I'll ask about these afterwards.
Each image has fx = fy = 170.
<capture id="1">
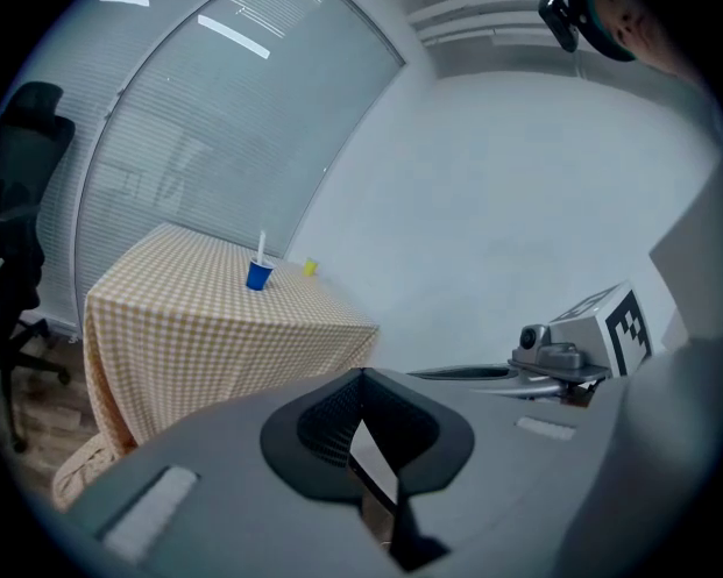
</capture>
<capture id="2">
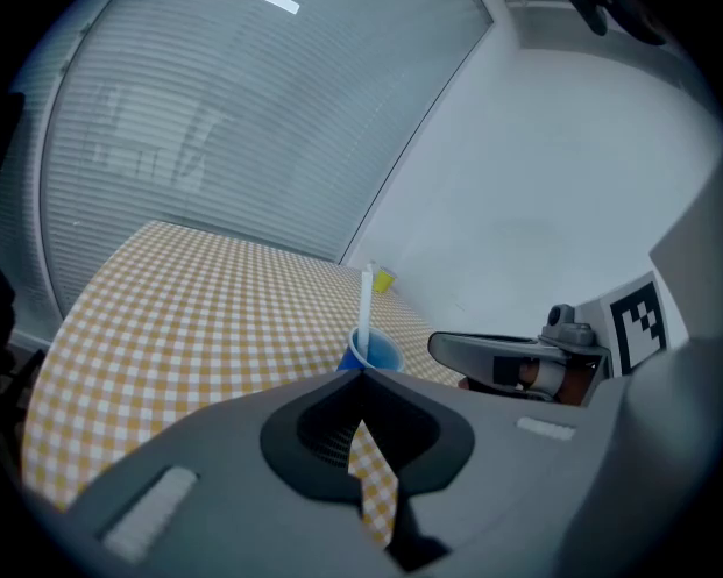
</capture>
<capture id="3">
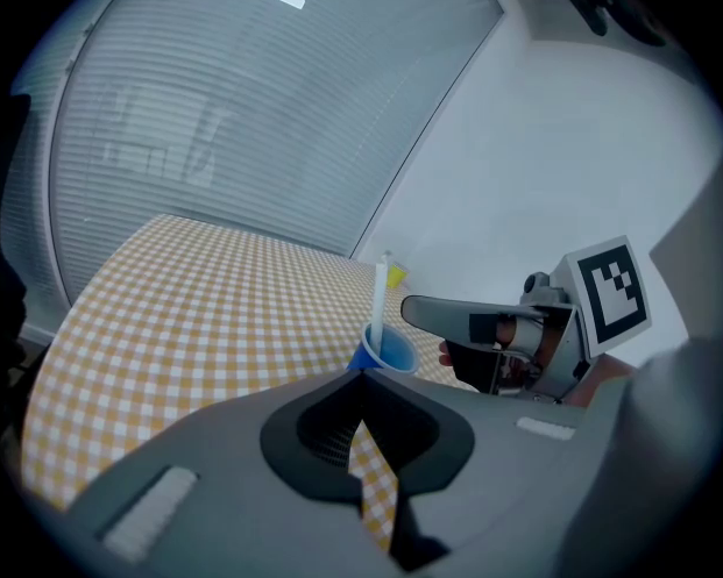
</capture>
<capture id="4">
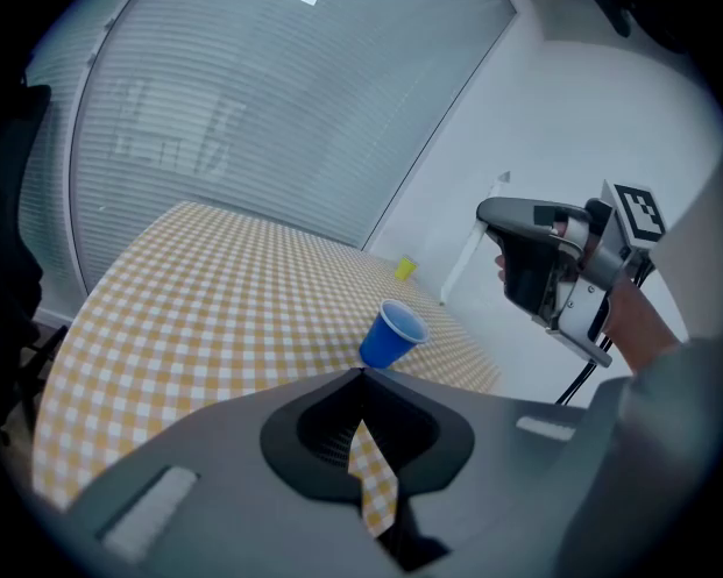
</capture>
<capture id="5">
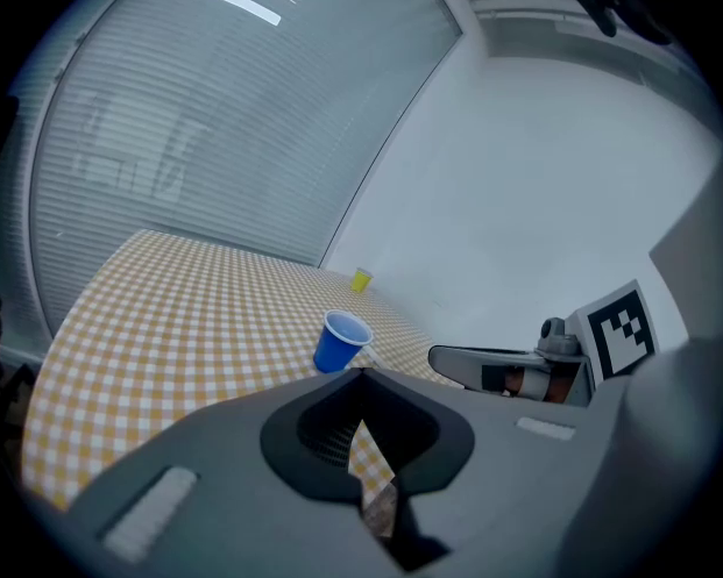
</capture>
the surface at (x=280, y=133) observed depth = 37.3 centimeters.
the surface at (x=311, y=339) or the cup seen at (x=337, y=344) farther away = The surface at (x=311, y=339).
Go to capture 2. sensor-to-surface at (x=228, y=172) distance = 32.6 centimeters.
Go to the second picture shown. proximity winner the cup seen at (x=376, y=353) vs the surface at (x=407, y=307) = The cup seen at (x=376, y=353).
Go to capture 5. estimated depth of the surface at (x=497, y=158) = 48.4 centimeters.
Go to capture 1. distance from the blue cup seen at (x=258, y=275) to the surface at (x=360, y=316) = 39.6 centimeters.
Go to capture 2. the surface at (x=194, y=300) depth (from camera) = 18.7 centimeters.
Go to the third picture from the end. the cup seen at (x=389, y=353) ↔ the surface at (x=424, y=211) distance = 65.3 centimeters.
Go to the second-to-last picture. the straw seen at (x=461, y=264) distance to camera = 16.5 centimeters.
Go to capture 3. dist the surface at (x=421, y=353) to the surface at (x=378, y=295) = 22.2 centimeters.
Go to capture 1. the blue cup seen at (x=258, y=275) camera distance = 42.1 centimeters.
